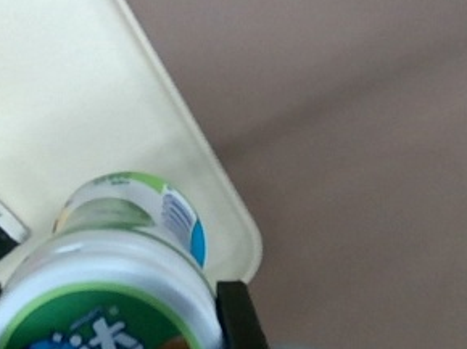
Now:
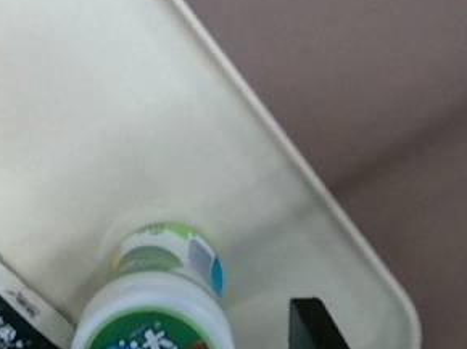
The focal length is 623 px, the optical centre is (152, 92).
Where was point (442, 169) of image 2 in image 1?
[290, 145]
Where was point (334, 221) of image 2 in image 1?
[214, 172]
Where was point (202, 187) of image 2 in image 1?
[126, 139]
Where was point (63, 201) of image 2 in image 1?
[26, 139]
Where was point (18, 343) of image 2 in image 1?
out of view
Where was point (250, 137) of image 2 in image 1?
[164, 108]
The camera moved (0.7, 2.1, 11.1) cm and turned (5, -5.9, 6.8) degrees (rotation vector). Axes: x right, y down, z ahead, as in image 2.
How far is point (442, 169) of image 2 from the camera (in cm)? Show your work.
Match in image 1: (290, 145)
Lens distortion: small
Without the rotation = (290, 145) rotated by (-5, 5.9, -6.8) degrees = (370, 181)
Parallax in x = 370 - 442 = -72 px
Pixels from centre = 370 - 152 = 218 px
Depth = (focal length · move right - pixels from centre · move ahead) / parallax = (623 · 0.7 - 218 · 11.1) / (-72) = (436.1 - 2419.8) / (-72) = -1983.7 / (-72) = 27.6 cm
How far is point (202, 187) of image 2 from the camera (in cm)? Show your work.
Match in image 1: (126, 139)
Lens distortion: small
Without the rotation = (126, 139) rotated by (-5, 5.9, -6.8) degrees = (199, 193)
Parallax in y = 193 - 187 = 6 px, too small to triangulate
Depth by eye ≈ 27.4 cm
